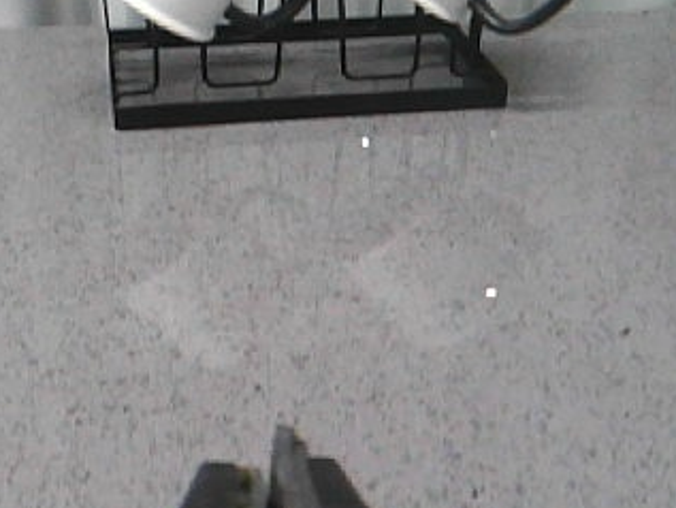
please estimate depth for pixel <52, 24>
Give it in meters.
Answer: ~0.728 meters
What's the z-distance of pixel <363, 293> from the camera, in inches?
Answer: ~17.3 inches
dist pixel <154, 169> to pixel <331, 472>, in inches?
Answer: ~17.1 inches
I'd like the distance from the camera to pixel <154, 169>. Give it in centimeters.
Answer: ~53.4 centimeters
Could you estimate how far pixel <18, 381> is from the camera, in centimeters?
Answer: ~38.0 centimeters
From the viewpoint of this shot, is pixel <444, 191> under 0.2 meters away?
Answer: no
